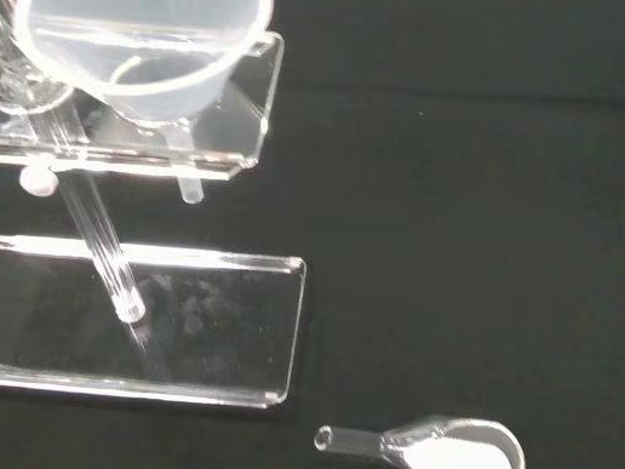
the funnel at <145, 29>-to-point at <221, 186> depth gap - 21cm
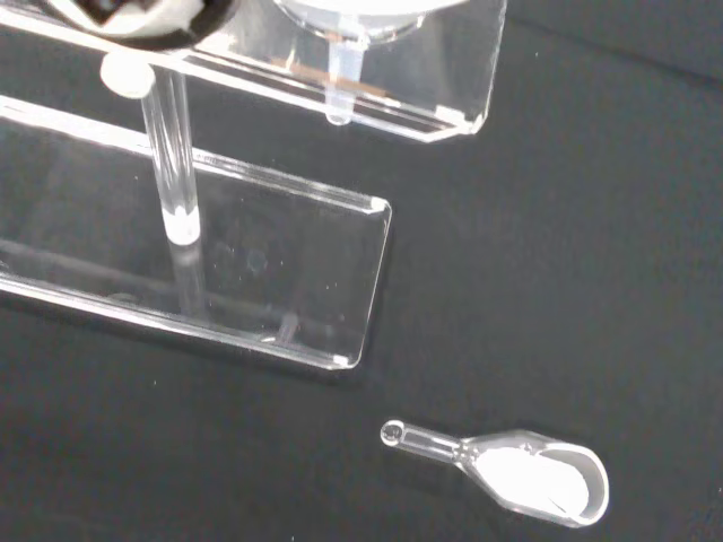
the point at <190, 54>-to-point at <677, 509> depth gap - 16cm
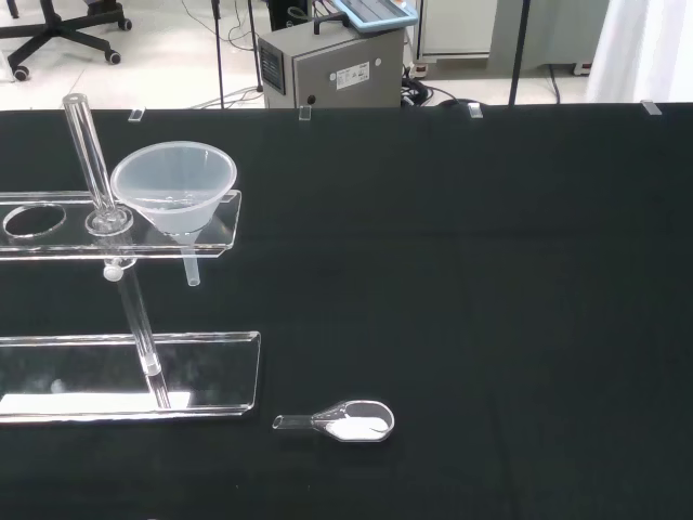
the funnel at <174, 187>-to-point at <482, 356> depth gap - 13cm
